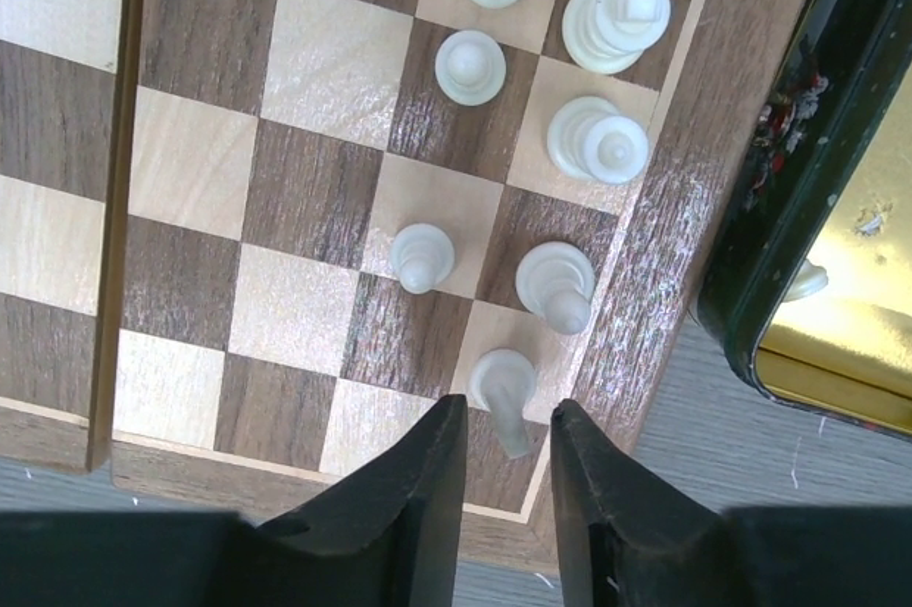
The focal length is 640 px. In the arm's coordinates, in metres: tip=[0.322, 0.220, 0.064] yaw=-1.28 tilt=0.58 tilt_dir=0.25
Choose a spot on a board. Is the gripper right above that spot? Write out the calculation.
Board: pixel (8, 34)
Spot straight below the gripper: (503, 381)
Error right in the image ≈ -0.110 m
Error up in the image ≈ 0.084 m
Image right, in the arm's axes = (cos(yaw), sin(yaw)) = (cos(-1.28), sin(-1.28)) = (0.287, -0.958)
Image up, in the arm's axes = (-sin(yaw), cos(yaw)) = (0.958, 0.287)
Move = error right × image right + error up × image up = -0.110 × (0.287, -0.958) + 0.084 × (0.958, 0.287) = (0.049, 0.129) m
Goal = tip + move = (0.322, 0.220) + (0.049, 0.129) = (0.371, 0.349) m
Length of the move = √(0.049² + 0.129²) = 0.138 m
Lined up (within 0.02 m)? 0.138 ≥ 0.02, so no
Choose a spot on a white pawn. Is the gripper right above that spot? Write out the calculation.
White pawn: pixel (596, 140)
Spot straight below the gripper: (503, 381)
Error right in the image ≈ 0.017 m
Error up in the image ≈ 0.061 m
Image right, in the arm's axes = (cos(yaw), sin(yaw)) = (cos(-1.28), sin(-1.28)) = (0.287, -0.958)
Image up, in the arm's axes = (-sin(yaw), cos(yaw)) = (0.958, 0.287)
Move = error right × image right + error up × image up = 0.017 × (0.287, -0.958) + 0.061 × (0.958, 0.287) = (0.063, 0.001) m
Goal = tip + move = (0.322, 0.220) + (0.063, 0.001) = (0.385, 0.221) m
Length of the move = √(0.063² + 0.001²) = 0.063 m
Lined up (within 0.02 m)? 0.063 ≥ 0.02, so no
